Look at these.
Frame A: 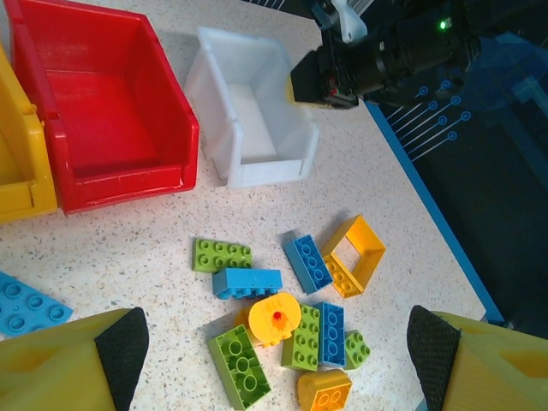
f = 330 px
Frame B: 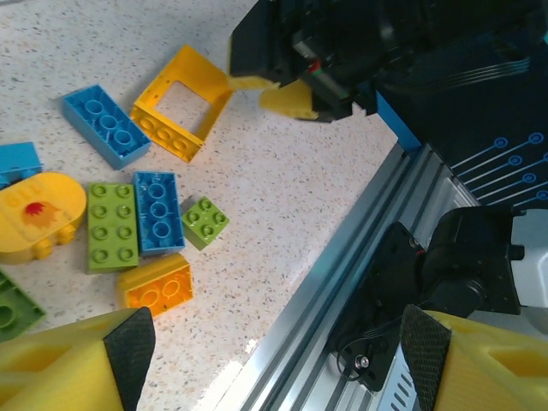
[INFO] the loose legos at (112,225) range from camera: 0.236 m.
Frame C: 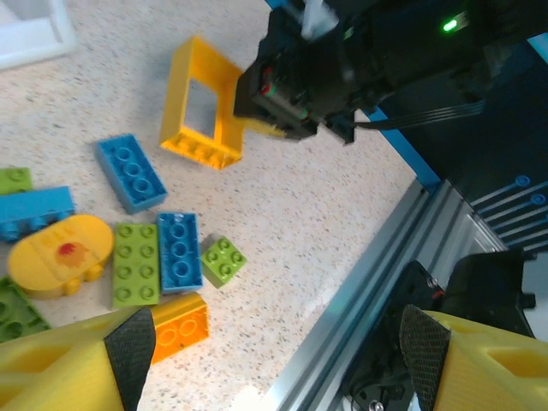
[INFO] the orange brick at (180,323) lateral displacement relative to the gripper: 0.070 m left.
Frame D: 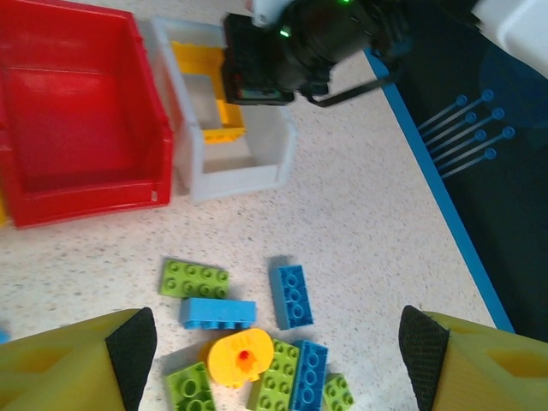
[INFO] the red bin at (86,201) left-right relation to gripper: Left.
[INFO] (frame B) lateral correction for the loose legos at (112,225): 0.118 m left.
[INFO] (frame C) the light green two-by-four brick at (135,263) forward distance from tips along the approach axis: 0.133 m.
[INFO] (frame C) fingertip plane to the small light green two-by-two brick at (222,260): 0.165 m.
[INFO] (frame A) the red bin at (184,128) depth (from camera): 0.316 m.
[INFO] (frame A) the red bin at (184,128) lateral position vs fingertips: 0.091 m left.
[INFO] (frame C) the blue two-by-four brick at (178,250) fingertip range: 0.197 m.
